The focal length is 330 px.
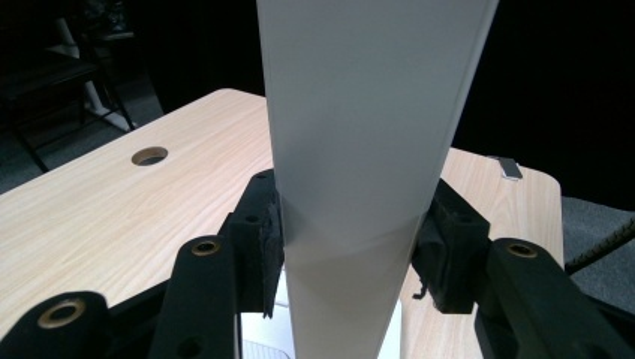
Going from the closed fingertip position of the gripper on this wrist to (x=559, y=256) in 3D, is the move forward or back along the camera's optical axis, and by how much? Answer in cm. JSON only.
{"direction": "forward", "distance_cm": 21.8}

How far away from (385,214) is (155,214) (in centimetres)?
35.2

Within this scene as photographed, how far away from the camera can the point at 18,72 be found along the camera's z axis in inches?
49.31

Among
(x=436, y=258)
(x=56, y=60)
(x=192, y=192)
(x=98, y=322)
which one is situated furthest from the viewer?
(x=56, y=60)

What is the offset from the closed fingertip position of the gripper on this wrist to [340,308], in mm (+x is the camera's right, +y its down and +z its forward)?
(-1, 38, 0)

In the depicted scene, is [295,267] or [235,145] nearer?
[295,267]

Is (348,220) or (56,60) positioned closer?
(348,220)

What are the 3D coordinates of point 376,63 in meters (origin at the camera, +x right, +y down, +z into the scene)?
(0.011, -0.022, 0.061)

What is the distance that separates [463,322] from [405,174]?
10.03 inches

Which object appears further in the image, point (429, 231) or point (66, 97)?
point (66, 97)

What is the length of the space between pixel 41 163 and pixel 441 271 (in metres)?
1.567

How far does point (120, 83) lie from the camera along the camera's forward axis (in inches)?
87.08

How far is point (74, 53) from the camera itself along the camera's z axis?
1.548m

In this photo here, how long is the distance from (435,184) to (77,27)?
5.881 feet

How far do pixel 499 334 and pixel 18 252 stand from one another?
427 millimetres

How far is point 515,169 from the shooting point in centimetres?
44.9

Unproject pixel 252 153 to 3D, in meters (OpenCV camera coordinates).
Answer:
(-0.094, -0.039, 0.471)

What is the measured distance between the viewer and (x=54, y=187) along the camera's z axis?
1.330 ft

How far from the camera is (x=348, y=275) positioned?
98mm

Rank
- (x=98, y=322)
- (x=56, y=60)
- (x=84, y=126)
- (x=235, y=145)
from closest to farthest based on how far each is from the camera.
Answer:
(x=98, y=322) < (x=235, y=145) < (x=56, y=60) < (x=84, y=126)

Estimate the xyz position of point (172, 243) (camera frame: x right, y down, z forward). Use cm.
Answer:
(-15.0, 6.6, 33.6)

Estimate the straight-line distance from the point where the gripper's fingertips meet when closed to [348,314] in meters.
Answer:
0.041

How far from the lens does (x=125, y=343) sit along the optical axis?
0.195 feet

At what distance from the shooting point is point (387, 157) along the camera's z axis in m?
0.073

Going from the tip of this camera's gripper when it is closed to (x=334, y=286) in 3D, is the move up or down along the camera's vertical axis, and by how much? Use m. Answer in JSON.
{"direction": "down", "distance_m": 0.026}

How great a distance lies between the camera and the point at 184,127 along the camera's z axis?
0.527 meters

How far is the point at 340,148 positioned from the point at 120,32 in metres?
2.084
